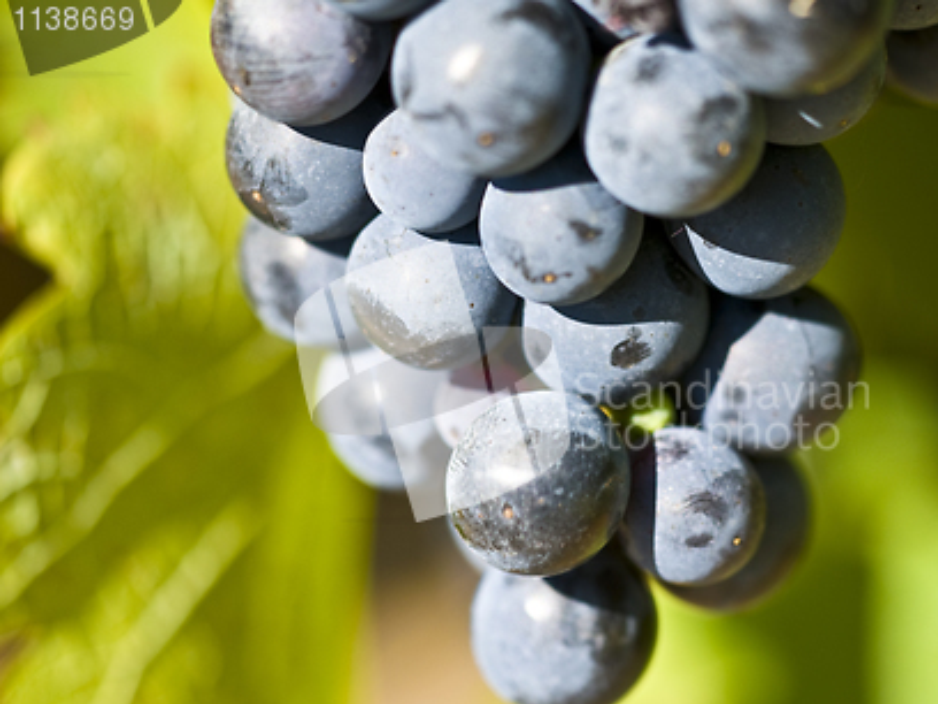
[INFO] camera-to-blue-black grape seen at (x=564, y=636) distance: 9.5 cm
